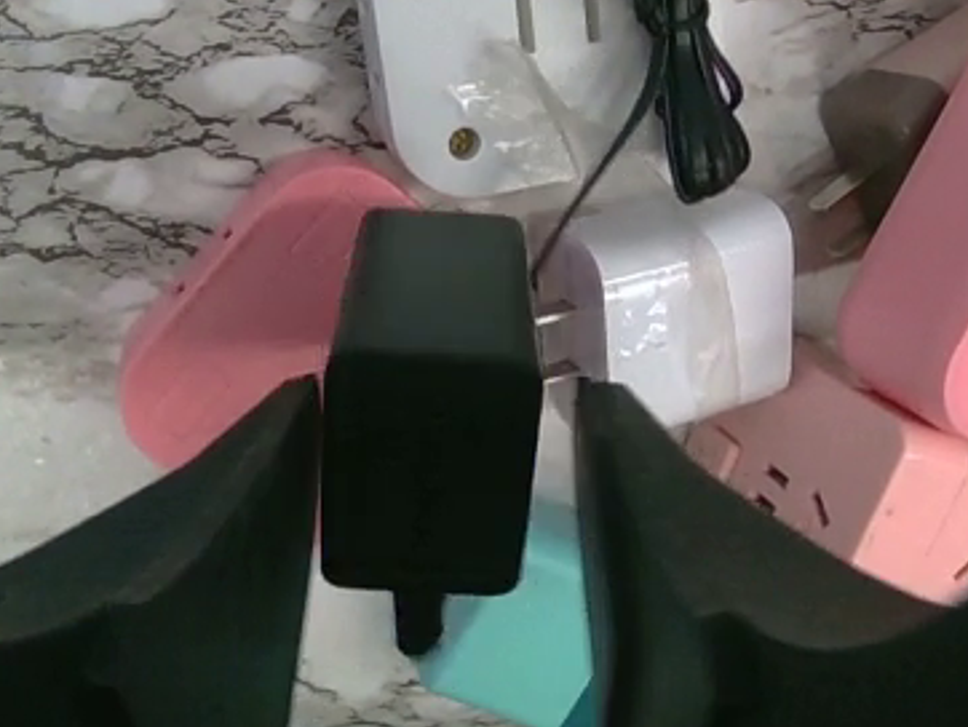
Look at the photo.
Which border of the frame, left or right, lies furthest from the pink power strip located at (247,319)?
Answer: right
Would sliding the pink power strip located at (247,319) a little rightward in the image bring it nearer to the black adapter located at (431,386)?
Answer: yes
